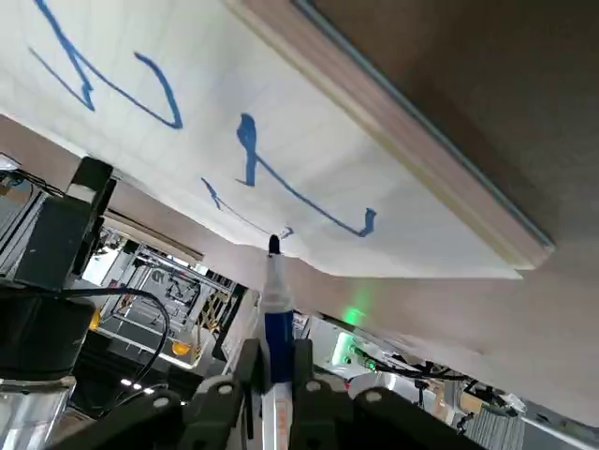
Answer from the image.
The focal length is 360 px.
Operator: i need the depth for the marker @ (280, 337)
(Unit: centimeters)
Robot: Approx. 13.9 centimeters.
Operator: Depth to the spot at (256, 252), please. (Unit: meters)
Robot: Approx. 0.407 meters.
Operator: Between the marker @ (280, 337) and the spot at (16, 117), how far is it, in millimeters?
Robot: Approx. 249 millimeters.
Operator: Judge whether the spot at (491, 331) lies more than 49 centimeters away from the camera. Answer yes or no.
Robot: No.
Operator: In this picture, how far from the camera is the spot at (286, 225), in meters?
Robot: Approx. 0.170 meters.
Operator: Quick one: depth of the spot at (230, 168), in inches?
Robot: Approx. 5.3 inches.
